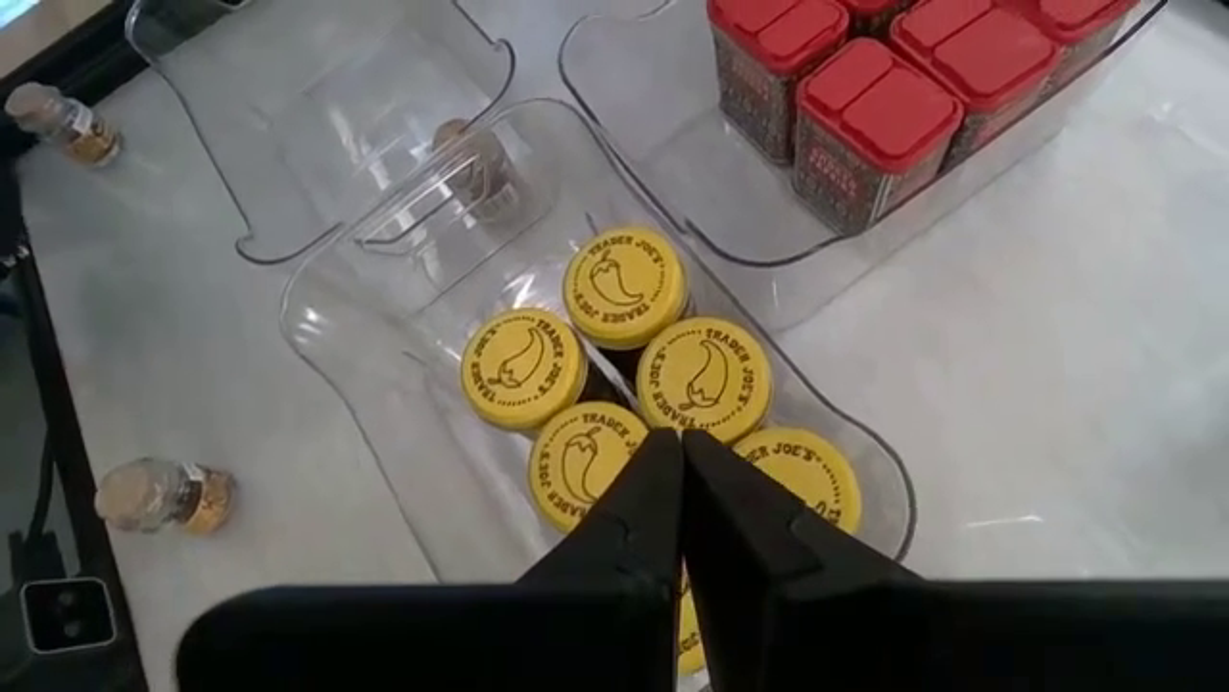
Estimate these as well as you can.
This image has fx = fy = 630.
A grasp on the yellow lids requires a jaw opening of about 5.0 centimetres.
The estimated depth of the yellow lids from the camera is 25.0 centimetres.
